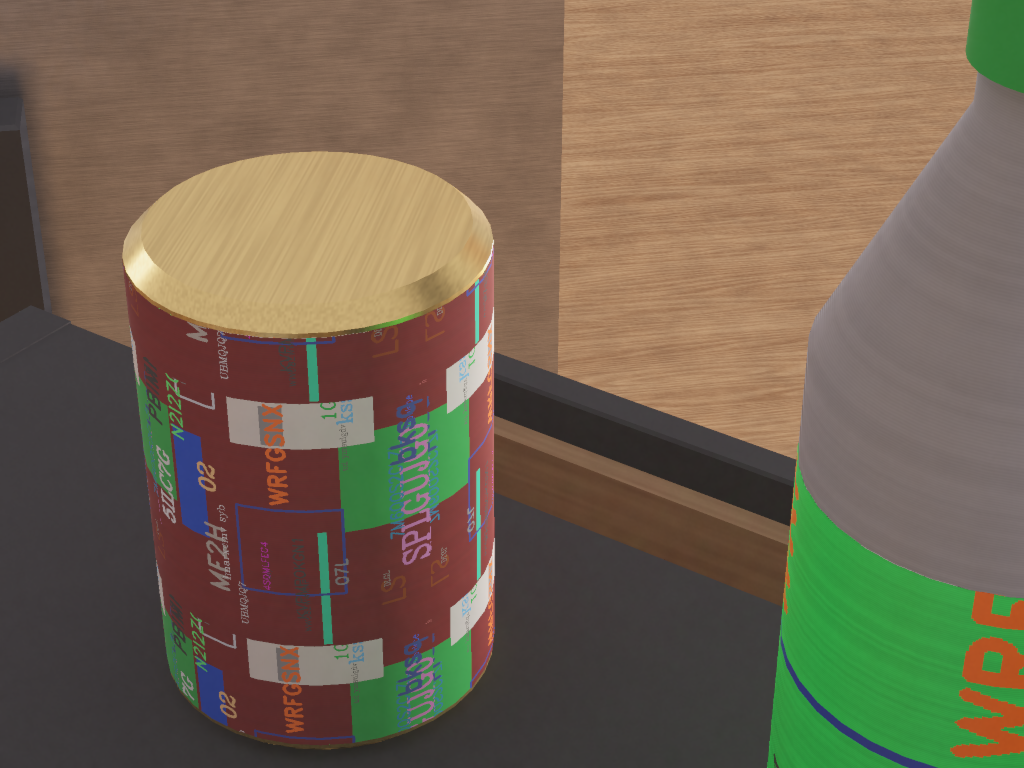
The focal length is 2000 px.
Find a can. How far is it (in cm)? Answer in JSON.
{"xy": [318, 442], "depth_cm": 38.4}
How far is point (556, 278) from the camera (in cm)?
211.2
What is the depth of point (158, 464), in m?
0.406
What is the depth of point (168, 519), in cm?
41.2
